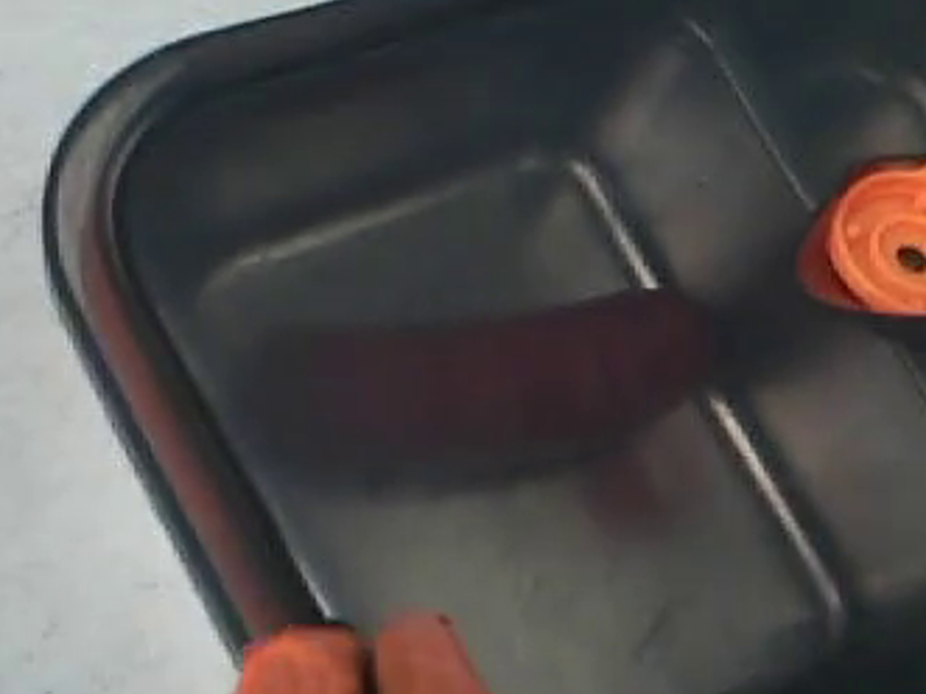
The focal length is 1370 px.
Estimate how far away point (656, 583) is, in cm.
26.5
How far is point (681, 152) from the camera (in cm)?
27.5
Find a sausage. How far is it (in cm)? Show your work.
Location: (465, 384)
Opposite edges: (263, 429), (723, 364)
Span in the image = √((723 − 263)² + (429 − 364)²) = 465 px
Physical span ≈ 9.2 cm
Distance = focal length × physical span ÷ span in the image = 1370 × 9.2 ÷ 465 = 27.1 cm
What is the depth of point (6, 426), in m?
0.254
